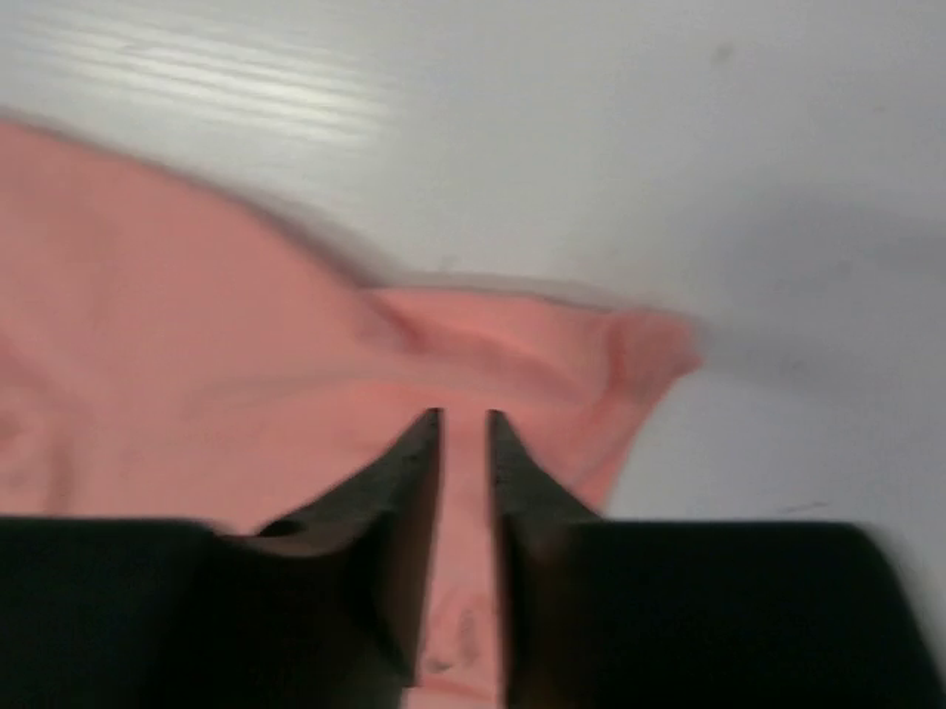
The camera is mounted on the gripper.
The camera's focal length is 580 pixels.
<question>how much left or right till im lined up with the pink cloth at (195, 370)
Use inches. Number only. Use signs: + is left.</question>
<answer>4</answer>
